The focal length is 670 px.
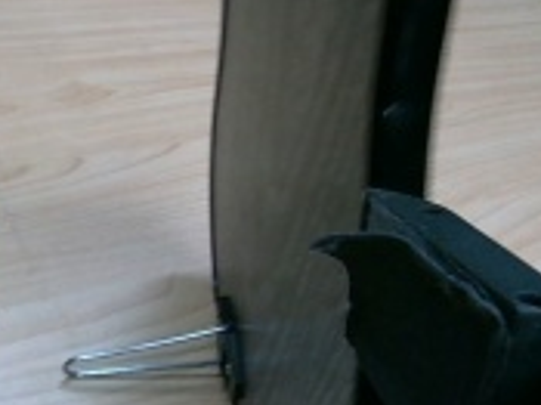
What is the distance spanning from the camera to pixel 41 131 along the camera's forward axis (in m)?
0.391

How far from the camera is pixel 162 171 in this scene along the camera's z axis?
1.298ft

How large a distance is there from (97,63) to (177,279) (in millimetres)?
201

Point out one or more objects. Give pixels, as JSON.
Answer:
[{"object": "thin wire stand", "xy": [149, 350]}]

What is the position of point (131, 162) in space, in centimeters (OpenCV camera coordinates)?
(-8.2, -2.4, 39.4)

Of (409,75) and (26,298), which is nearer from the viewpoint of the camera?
(409,75)

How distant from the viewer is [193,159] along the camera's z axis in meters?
0.412

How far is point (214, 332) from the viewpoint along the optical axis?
31.0 cm

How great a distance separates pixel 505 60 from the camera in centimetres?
63.9

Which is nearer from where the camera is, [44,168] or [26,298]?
[26,298]

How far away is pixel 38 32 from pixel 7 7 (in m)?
0.041

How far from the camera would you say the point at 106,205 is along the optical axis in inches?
14.21

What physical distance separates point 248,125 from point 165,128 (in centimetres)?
18.1

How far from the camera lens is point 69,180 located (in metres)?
0.366

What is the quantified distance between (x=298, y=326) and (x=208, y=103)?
0.924 ft

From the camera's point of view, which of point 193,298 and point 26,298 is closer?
point 26,298

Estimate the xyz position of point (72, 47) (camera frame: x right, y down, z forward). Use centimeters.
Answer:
(-14.0, -11.1, 47.1)

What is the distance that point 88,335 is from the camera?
0.293 metres
